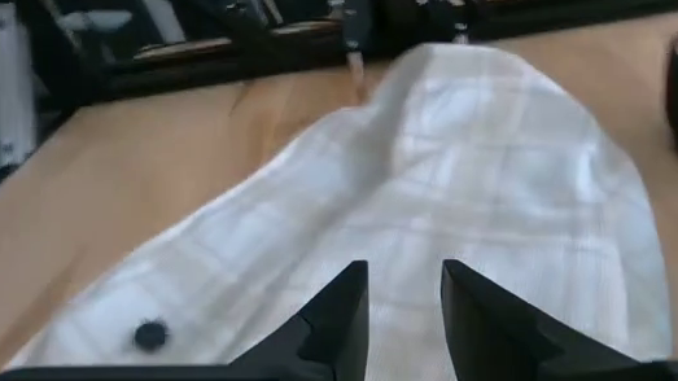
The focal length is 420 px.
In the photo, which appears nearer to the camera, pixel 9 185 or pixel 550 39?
pixel 9 185

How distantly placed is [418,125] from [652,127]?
162 millimetres

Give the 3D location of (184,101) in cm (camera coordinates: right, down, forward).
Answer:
(-15.7, -9.1, 44.9)

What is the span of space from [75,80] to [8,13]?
7.6 centimetres

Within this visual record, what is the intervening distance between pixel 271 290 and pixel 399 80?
6.99 inches

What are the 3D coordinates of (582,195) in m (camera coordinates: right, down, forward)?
(0.118, 0.002, 0.196)

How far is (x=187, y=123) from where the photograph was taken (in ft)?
1.33

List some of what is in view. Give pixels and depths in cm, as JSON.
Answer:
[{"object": "tiny dark round berry", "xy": [149, 337], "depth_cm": 20.2}]

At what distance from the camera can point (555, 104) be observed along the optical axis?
26.3cm

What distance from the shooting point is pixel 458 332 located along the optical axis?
0.09 meters

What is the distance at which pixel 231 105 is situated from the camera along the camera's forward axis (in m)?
0.42

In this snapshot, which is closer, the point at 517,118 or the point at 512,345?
the point at 512,345

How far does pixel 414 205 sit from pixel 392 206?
0.037 ft

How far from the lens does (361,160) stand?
28.7cm

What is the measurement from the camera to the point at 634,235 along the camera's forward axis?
19.0 cm

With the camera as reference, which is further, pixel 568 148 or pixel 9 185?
pixel 9 185

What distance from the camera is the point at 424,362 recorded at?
0.495 feet

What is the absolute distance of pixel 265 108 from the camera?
401 mm
